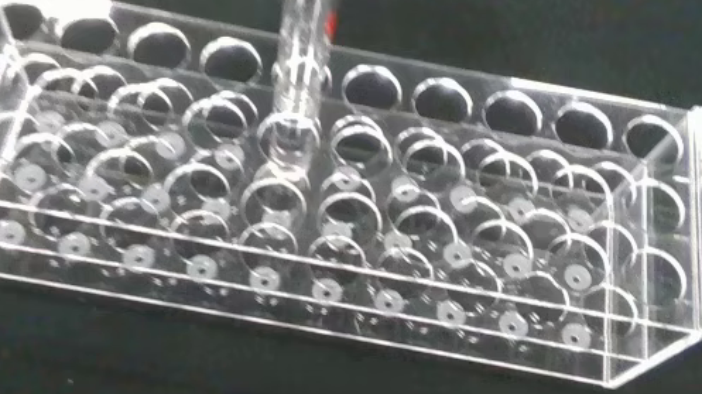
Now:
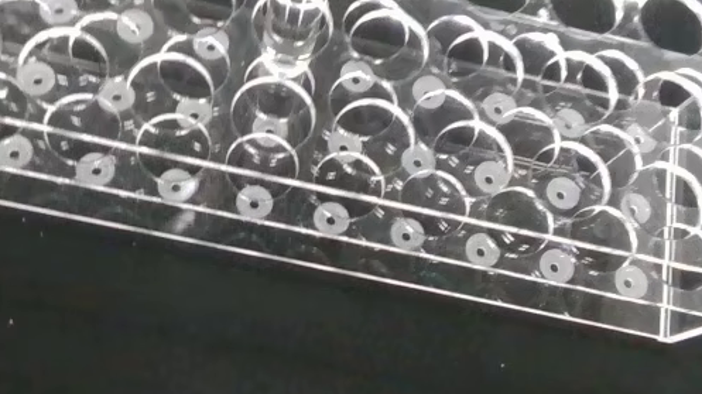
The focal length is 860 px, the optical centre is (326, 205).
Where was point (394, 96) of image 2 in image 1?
[372, 192]
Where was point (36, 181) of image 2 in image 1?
[92, 266]
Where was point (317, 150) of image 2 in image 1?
[312, 237]
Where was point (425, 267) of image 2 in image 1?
[408, 328]
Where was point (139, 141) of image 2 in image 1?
[173, 231]
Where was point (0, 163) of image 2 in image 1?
[66, 253]
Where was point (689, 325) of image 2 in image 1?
[622, 369]
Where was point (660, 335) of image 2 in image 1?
[603, 381]
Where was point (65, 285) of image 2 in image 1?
[114, 351]
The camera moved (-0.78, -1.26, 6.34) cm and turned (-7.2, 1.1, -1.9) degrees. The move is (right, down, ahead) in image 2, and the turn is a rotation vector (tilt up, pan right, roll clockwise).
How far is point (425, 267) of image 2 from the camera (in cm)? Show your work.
Same point in image 1: (408, 328)
Lens distortion: small
With the camera's turn undone = (408, 328) rotated by (7.2, -1.1, 1.9) degrees = (388, 221)
Disparity in y = 221 - 267 = -46 px
Pixels from centre = 221 - 205 = 16 px
Depth = (focal length × move down - pixels from centre × move ahead) / disparity = (860 × (-1.26) - 16 × 6.34) / (-46) = (-1083.6 - 101.44) / (-46) = -1185.04 / (-46) = 25.8 cm
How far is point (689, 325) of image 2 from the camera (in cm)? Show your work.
Same point in image 1: (622, 369)
Lens distortion: small
With the camera's turn undone = (622, 369) rotated by (7.2, -1.1, 1.9) degrees = (595, 268)
Disparity in x = 595 - 689 = -94 px
Pixels from centre = 595 - 326 = 269 px
Depth = (focal length × move right - pixels from centre × move ahead) / disparity = (860 × (-0.78) - 269 × 6.34) / (-94) = (-670.8 - 1705.46) / (-94) = -2376.26 / (-94) = 25.3 cm
